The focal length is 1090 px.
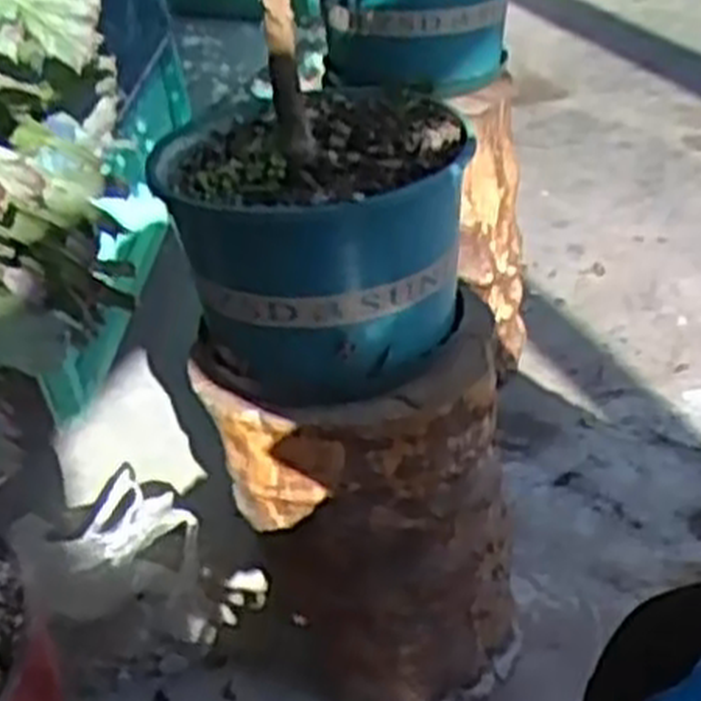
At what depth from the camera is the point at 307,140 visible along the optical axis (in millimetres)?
705

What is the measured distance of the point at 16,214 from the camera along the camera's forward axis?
44.4cm

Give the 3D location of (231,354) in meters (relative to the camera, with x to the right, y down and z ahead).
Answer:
(-0.078, 0.003, 0.721)

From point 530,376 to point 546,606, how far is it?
33.7 centimetres

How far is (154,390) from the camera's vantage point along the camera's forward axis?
1.283 metres

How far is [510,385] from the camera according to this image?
1.191 m

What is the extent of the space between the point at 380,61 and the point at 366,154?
0.350 m

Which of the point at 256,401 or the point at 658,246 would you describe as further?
the point at 658,246

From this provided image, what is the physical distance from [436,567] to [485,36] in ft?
1.718

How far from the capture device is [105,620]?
941mm

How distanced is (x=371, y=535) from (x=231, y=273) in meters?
0.210

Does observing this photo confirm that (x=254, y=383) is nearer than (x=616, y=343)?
Yes

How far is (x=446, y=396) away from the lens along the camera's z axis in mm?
705

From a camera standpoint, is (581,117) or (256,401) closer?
(256,401)

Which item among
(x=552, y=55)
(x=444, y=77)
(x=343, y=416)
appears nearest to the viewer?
(x=343, y=416)

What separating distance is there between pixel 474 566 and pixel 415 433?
0.154 m

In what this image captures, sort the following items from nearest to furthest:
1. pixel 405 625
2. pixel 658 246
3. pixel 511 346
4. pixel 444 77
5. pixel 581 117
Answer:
pixel 405 625
pixel 444 77
pixel 511 346
pixel 658 246
pixel 581 117

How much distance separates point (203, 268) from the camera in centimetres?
69.6

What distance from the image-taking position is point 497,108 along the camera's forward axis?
103.8 centimetres

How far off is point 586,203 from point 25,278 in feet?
3.896

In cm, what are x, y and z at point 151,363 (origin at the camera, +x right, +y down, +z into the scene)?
(-23.6, 1.6, 131.4)

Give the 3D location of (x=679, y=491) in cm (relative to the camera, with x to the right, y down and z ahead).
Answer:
(32.3, 13.8, 104.3)

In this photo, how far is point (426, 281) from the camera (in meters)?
0.695
